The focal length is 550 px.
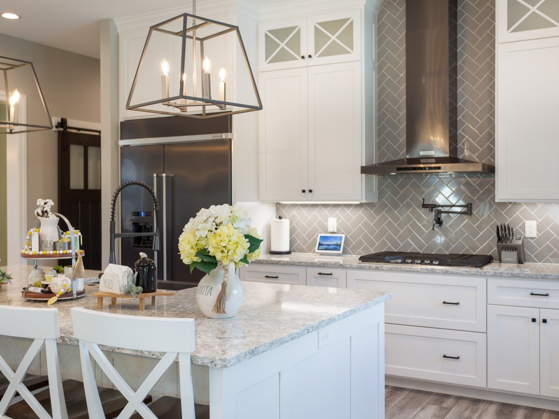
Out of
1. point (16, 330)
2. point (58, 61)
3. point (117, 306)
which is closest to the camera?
point (16, 330)

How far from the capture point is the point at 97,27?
4.82 m

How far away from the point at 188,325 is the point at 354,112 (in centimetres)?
290

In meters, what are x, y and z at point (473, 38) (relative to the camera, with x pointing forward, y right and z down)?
(3.97, 1.41, -1.25)

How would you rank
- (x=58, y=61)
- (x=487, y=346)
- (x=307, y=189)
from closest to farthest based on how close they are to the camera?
(x=487, y=346), (x=307, y=189), (x=58, y=61)

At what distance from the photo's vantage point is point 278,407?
5.93 ft

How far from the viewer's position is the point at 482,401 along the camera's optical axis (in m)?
3.51

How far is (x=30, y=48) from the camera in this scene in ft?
16.8

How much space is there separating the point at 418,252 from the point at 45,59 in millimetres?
3884

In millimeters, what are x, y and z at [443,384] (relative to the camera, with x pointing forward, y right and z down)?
(3637, 1097, 1168)

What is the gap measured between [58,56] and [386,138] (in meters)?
3.32

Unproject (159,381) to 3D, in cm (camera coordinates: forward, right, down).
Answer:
(201, -44, 63)

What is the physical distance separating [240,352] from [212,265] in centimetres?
47

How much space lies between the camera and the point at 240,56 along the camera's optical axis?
164 inches

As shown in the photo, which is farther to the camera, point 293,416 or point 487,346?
point 487,346

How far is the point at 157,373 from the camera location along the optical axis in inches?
60.0

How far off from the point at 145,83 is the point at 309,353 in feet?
10.6

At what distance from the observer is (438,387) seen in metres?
3.66

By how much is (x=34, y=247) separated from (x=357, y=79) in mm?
2562

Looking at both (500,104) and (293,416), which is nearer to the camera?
(293,416)

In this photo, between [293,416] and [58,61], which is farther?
[58,61]

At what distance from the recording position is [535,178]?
3.47 metres

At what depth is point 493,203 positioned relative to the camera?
3.89m
